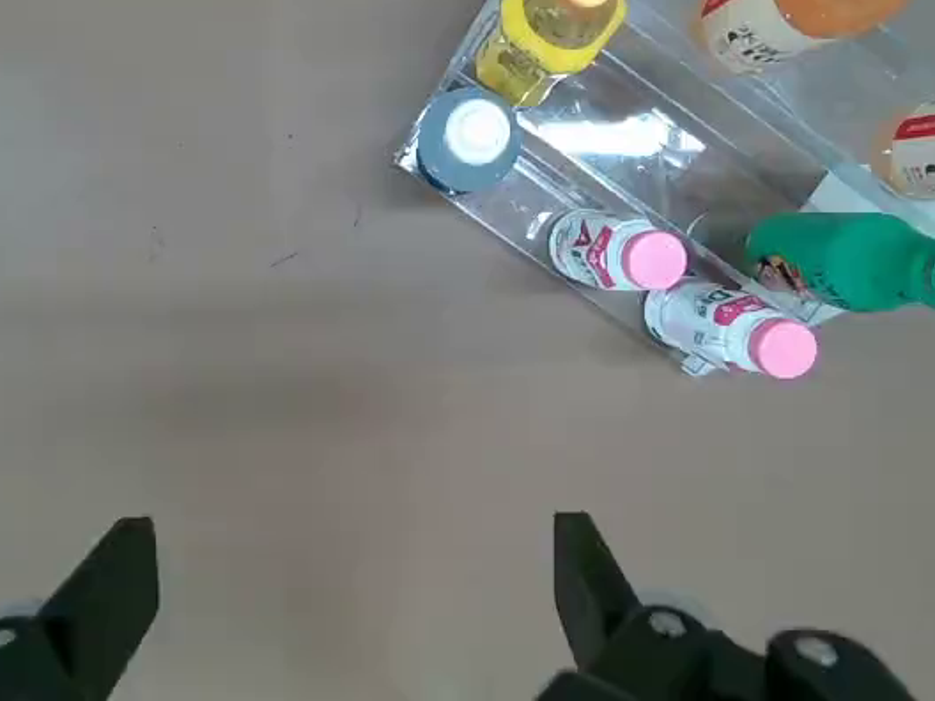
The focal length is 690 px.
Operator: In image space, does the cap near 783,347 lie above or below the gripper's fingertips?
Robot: above
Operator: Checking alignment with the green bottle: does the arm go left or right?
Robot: right
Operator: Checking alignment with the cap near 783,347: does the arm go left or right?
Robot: right
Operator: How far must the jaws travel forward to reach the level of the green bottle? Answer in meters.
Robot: 0.272 meters
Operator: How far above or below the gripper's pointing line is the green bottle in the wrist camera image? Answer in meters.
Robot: up: 0.034 meters
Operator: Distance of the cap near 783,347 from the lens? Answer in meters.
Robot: 0.456 meters
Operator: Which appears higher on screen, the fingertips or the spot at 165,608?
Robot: the fingertips
